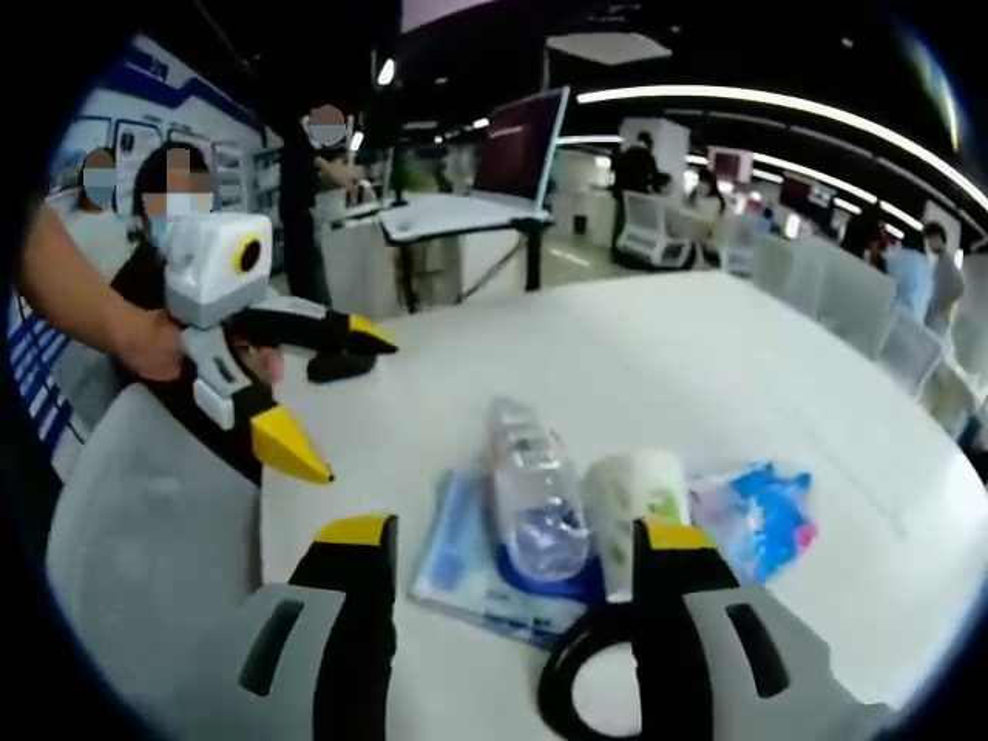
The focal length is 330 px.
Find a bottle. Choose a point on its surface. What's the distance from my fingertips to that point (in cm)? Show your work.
Where the fingertips would meet: at (535, 509), depth ≈ 12.8 cm
Bottle: at (541, 516), depth ≈ 17.5 cm
Ahead = object depth − fingertip depth = 17.5 − 12.8 = 4.7 cm
Right of the fingertips ≈ 0.7 cm
Down from the fingertips ≈ 2.5 cm
Total distance = √(ahead² + right² + down²) = √(4.7² + 0.7² + 2.5²) = 5.4 cm
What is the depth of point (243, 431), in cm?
12.5
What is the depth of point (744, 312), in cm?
59.0
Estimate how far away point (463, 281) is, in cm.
185.9
